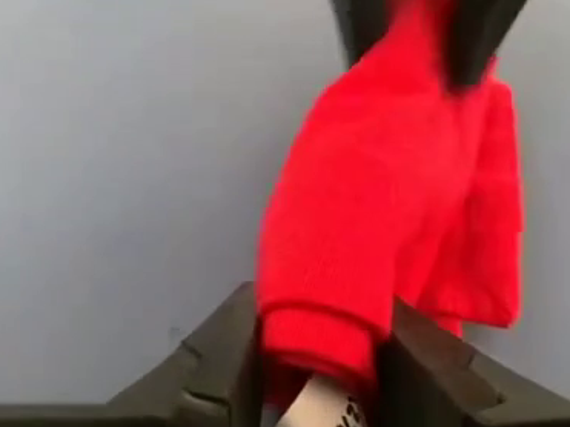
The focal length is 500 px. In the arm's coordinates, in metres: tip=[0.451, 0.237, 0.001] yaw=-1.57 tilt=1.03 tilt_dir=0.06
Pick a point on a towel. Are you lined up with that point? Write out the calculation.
Towel: at (394, 215)
Spot straight below the gripper: (314, 299)
Gap right in the picture ≈ 0.015 m
Gap up in the picture ≈ 0.003 m
Picture right, in the arm's axes = (cos(yaw), sin(yaw)) = (cos(-1.57), sin(-1.57)) = (0.001, -1.000)
Picture up, in the arm's axes = (-sin(yaw), cos(yaw)) = (1.000, 0.001)
Move = gap right × picture right + gap up × picture up = 0.015 × (0.001, -1.000) + 0.003 × (1.000, 0.001) = (0.003, -0.015) m
New position = tip + move = (0.451, 0.237) + (0.003, -0.015) = (0.454, 0.222) m
Length of the move = √(0.003² + (-0.015)²) = 0.015 m
Lined up (within 0.02 m)? 0.015 < 0.02, so yes
